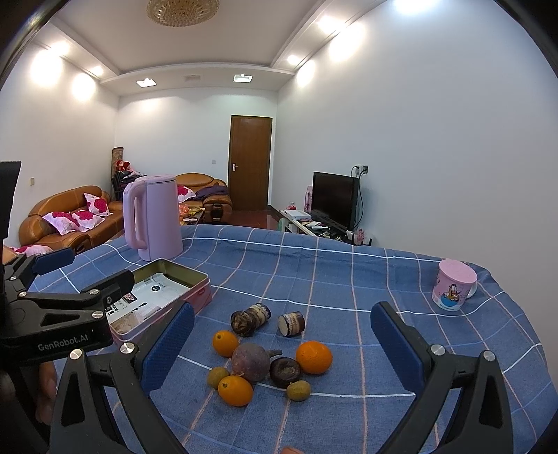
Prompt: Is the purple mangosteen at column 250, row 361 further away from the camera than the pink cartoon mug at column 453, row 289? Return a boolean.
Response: False

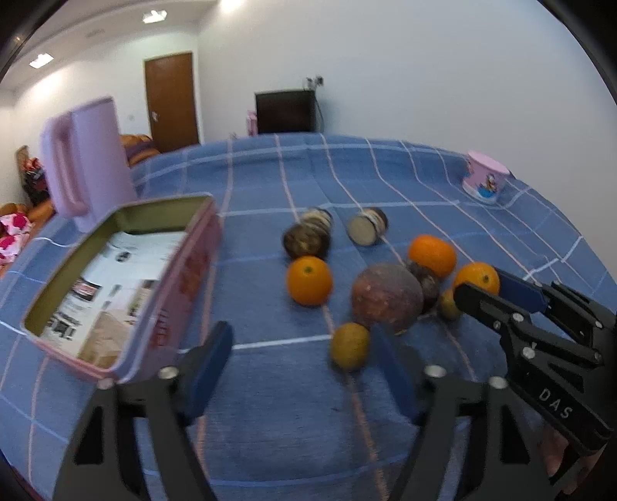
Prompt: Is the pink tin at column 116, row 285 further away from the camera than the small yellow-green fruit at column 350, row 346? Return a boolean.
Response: True

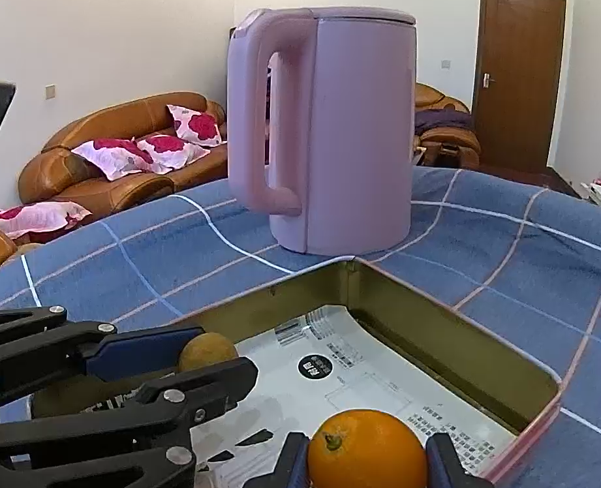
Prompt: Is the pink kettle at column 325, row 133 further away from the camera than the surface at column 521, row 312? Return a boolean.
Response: True

